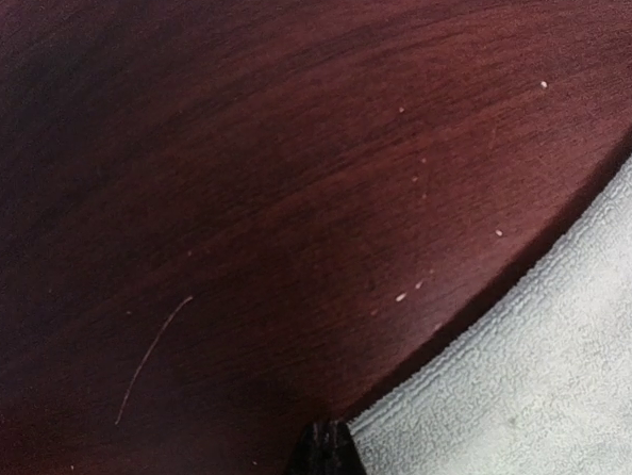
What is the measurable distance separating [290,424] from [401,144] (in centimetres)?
8.5

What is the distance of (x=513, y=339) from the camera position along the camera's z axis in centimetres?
8.9

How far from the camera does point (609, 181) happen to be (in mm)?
92

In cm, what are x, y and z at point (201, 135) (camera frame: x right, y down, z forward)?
(-3.2, -2.9, 9.4)

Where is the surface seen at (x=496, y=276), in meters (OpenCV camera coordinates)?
(0.051, 0.011, 0.093)

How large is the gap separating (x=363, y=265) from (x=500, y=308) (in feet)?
0.14

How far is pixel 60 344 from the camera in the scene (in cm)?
9.5

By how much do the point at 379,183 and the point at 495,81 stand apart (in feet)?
0.17

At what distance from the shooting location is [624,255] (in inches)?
3.43

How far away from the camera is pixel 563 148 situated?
9.2cm

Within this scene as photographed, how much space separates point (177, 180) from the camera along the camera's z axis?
0.10m

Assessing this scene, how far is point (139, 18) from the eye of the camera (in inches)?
3.75

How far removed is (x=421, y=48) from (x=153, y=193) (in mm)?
89

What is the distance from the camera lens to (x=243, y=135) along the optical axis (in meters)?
0.09

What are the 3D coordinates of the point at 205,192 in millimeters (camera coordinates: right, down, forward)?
(-30, -12, 94)

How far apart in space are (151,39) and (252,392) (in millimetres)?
113

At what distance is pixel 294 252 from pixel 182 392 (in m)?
0.05

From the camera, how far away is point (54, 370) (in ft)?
0.31
